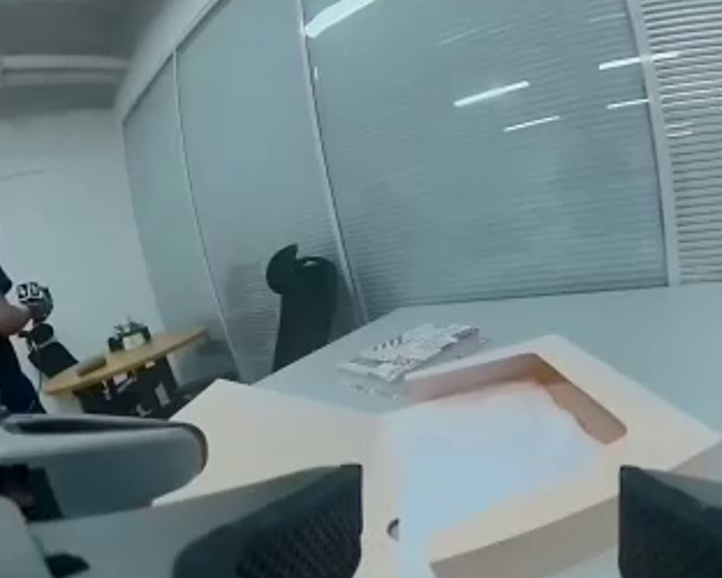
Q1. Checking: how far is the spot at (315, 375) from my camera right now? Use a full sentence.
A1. Relative to the camera, the spot at (315, 375) sits at a depth of 771 millimetres.

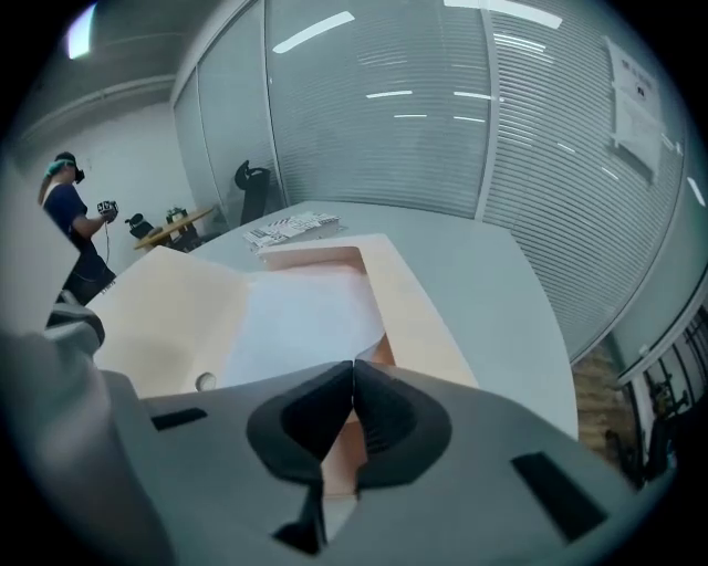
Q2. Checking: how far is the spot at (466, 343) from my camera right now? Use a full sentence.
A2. Relative to the camera, the spot at (466, 343) sits at a depth of 180 millimetres.

